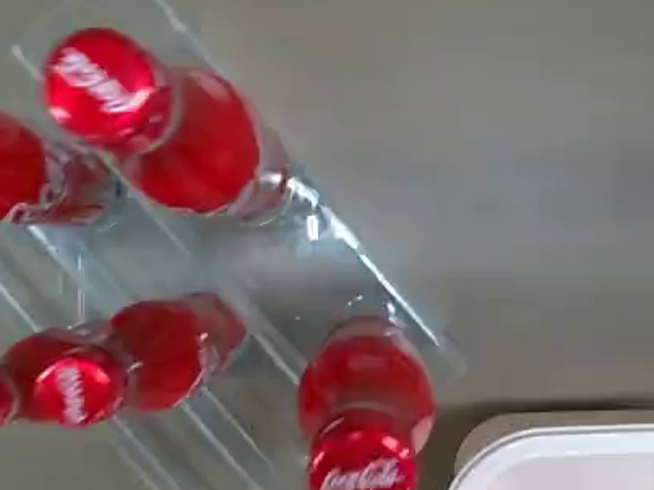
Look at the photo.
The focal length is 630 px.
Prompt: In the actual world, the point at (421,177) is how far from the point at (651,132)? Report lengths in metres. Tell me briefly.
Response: I get 0.177 m.

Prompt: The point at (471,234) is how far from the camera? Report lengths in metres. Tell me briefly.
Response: About 0.472 m.

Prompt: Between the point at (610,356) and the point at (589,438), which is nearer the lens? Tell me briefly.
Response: Closer: the point at (589,438)

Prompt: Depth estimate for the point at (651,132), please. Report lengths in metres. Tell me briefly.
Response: 0.460 m or so.

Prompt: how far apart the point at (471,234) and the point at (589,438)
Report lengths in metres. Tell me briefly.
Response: Approximately 0.187 m.

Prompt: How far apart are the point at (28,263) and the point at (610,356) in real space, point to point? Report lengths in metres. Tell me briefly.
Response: approx 0.453 m

